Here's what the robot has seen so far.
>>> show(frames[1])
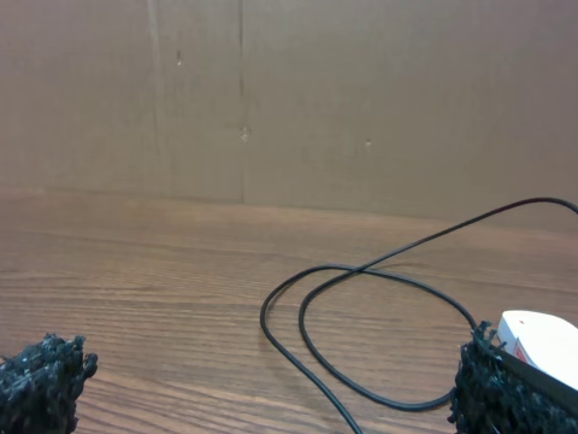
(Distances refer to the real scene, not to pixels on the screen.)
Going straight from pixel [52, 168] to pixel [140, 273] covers 38cm.
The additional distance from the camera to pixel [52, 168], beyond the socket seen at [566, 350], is 41cm.
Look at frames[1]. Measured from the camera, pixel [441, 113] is 56cm away.
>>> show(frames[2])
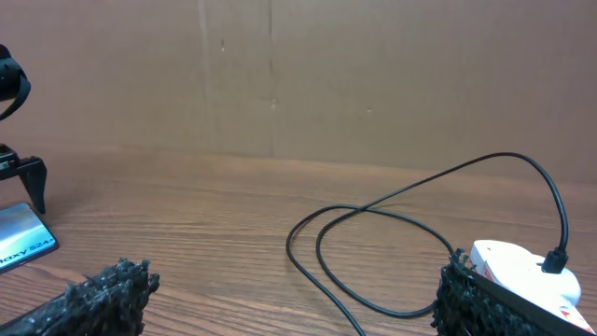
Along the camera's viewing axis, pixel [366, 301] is 31cm out.
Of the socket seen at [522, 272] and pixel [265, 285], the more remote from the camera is pixel [265, 285].
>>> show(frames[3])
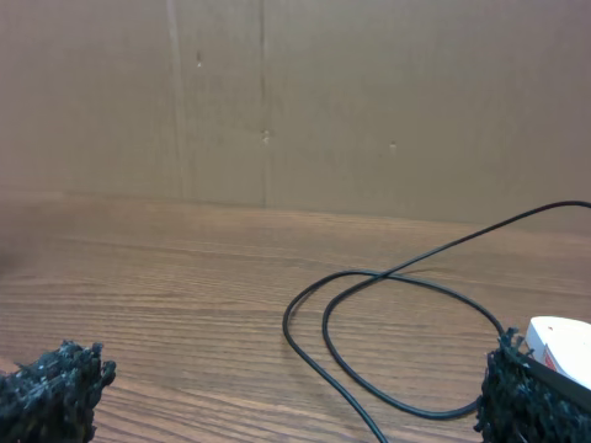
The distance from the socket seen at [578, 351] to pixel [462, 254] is 24cm.
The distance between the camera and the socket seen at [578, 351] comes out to 28cm.
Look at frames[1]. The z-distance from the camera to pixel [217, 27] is 56cm.
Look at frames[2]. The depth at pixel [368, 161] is 62cm.
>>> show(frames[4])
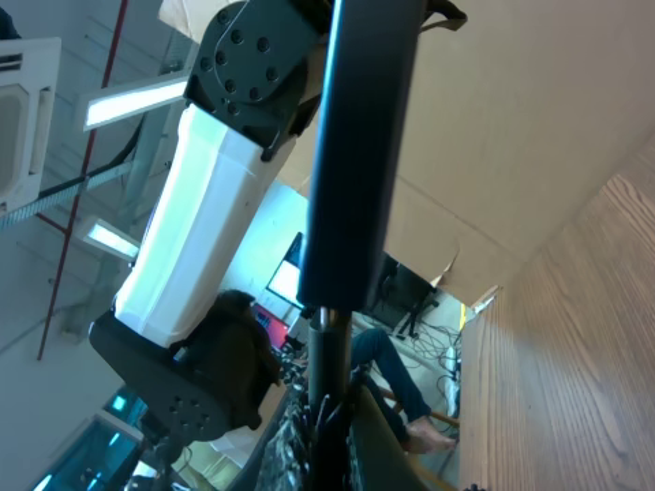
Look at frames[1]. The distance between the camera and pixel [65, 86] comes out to 63cm.
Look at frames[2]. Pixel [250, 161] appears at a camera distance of 65cm.
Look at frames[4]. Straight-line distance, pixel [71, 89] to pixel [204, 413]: 363cm.
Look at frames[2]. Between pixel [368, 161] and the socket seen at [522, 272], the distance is 37cm.
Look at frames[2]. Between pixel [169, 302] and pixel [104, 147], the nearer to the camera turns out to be pixel [169, 302].
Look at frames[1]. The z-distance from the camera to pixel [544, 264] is 50cm.
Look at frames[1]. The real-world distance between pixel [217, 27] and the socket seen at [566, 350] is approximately 55cm.
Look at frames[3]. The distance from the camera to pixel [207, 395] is 32cm.
